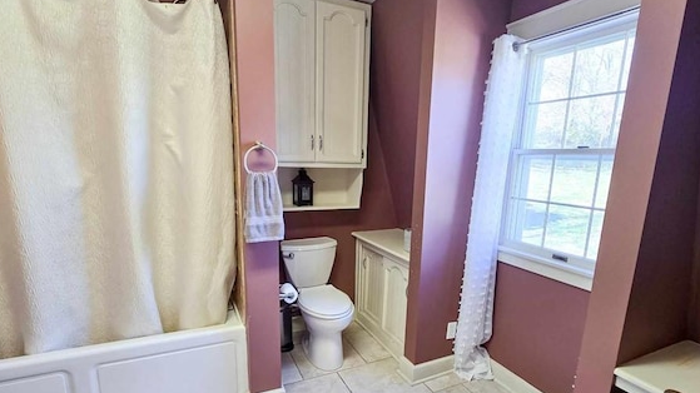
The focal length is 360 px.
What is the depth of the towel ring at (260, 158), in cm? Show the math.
Opposite edges: (242, 158), (277, 158)
Actual span ≈ 16.4 cm
Span in the image = 277 - 242 = 35 px
Distance = focal length · actual span / span in the image = 360 · 16.4 / 35 = 168.7 cm
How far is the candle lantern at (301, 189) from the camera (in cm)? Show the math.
Opposite edges: (302, 167), (303, 206)
Actual span ≈ 28.5 cm
Span in the image = √((303 - 302)² + (206 - 167)²) = 39 px
Distance = focal length · actual span / span in the image = 360 · 28.5 / 39 = 263.1 cm
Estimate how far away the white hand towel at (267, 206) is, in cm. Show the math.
Opposite edges: (265, 171), (265, 242)
Actual span ≈ 33.3 cm
Span in the image = 242 - 171 = 71 px
Distance = focal length · actual span / span in the image = 360 · 33.3 / 71 = 168.8 cm
